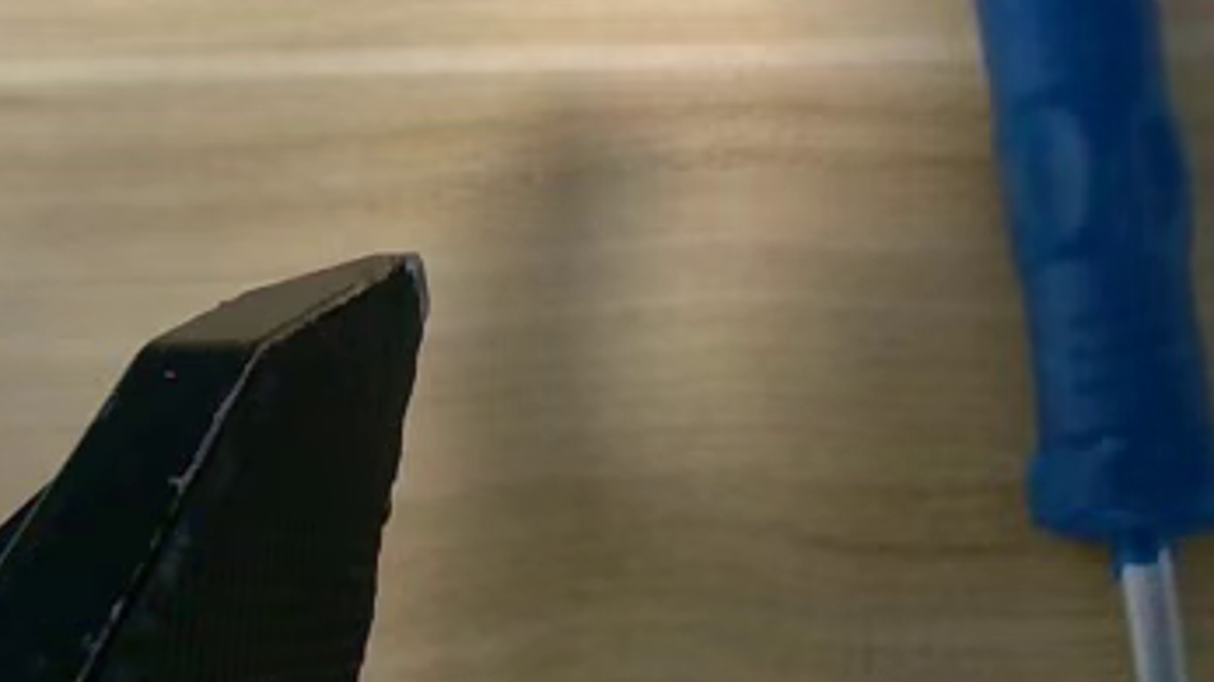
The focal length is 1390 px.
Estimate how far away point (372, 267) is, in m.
0.098
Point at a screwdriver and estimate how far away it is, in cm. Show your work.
Position in the image: (1135, 470)
Endpoints: (1032, 356), (1198, 334)
Span in the image = sqrt((1198 - 1032)^2 + (356 - 334)^2) = 167 px
Physical span: about 1.4 cm
Distance = focal length * physical span / span in the image = 1390 * 1.4 / 167 = 11.7 cm
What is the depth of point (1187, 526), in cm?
11.4
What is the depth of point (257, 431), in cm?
7.3
